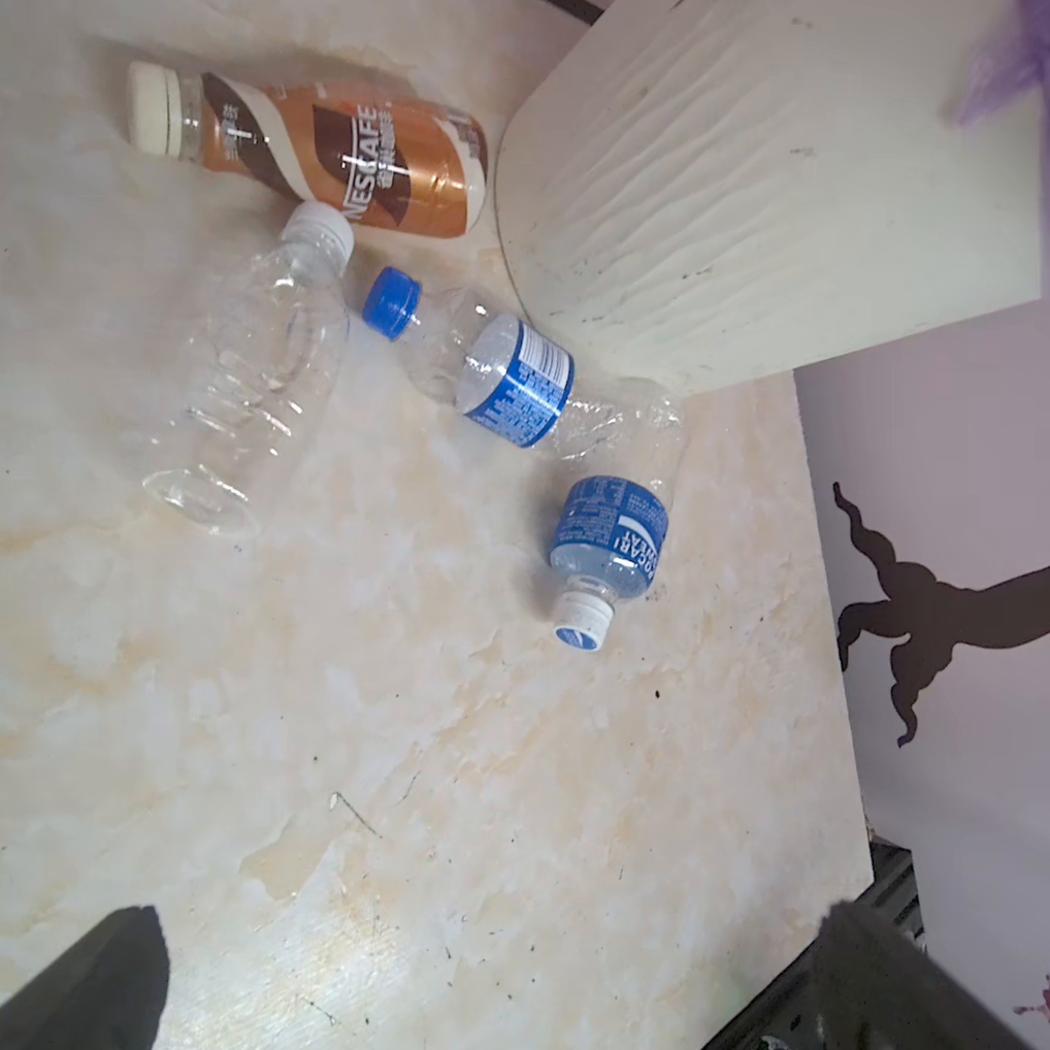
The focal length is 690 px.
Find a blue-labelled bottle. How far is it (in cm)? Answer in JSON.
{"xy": [484, 363], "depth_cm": 36.0}
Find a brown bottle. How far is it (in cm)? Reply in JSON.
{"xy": [387, 157], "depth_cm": 32.4}
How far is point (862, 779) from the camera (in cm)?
72.9
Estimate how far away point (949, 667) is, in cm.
65.6
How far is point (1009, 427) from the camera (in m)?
0.601
